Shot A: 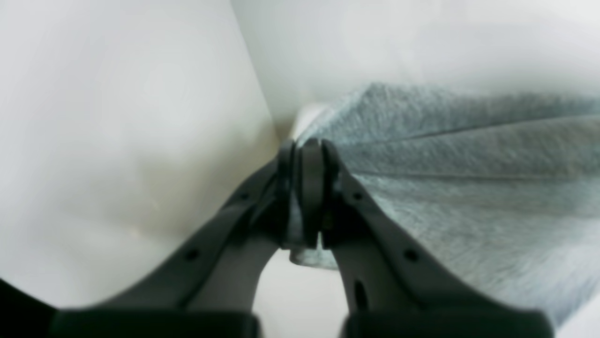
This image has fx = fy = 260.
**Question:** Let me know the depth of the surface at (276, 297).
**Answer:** about 0.432 meters

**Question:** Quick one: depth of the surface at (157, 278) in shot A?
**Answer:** about 0.057 meters

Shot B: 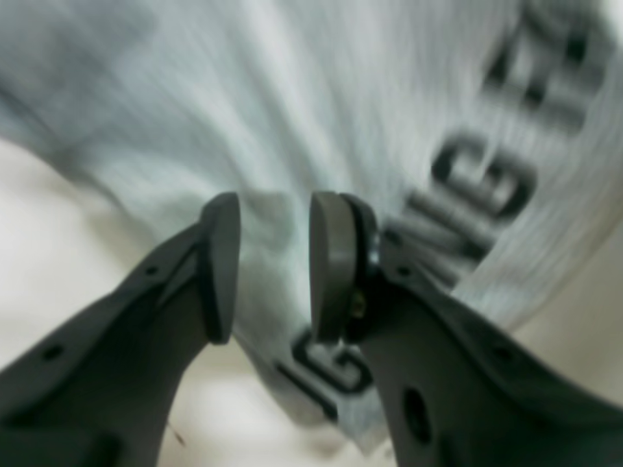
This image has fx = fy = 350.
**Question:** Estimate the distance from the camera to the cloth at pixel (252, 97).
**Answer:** about 0.169 meters

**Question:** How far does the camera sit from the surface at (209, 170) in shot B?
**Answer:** about 0.174 meters

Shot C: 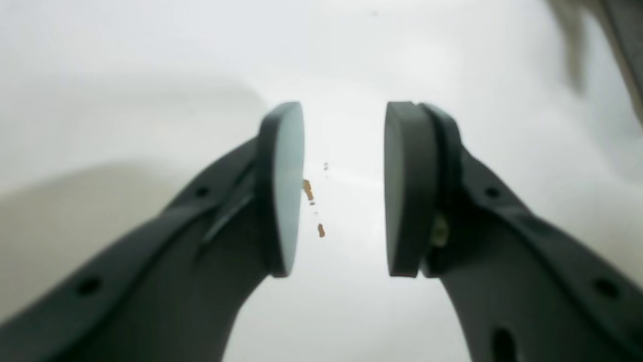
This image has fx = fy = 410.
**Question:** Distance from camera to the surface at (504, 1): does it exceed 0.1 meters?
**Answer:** yes

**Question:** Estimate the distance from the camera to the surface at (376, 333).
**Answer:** about 0.157 meters

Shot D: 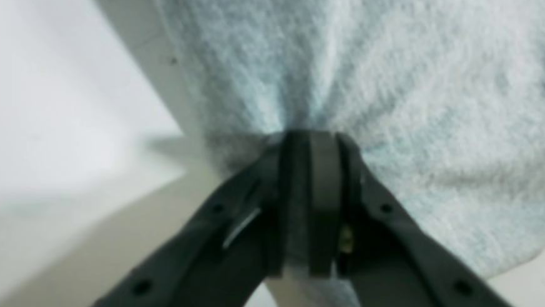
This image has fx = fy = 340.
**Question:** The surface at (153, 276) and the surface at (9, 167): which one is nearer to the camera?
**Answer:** the surface at (153, 276)

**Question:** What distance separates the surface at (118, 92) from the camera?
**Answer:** about 0.108 meters

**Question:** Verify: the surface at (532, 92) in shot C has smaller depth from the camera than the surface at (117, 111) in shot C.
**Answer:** no

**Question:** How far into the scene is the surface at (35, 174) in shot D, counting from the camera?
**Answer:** about 0.101 meters

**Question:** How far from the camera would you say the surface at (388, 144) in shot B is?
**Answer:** about 0.172 meters

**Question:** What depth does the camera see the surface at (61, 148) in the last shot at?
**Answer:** about 0.103 meters

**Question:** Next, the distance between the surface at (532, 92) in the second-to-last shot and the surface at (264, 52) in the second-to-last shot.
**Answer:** about 0.128 meters

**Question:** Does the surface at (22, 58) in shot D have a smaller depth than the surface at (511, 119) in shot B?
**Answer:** yes

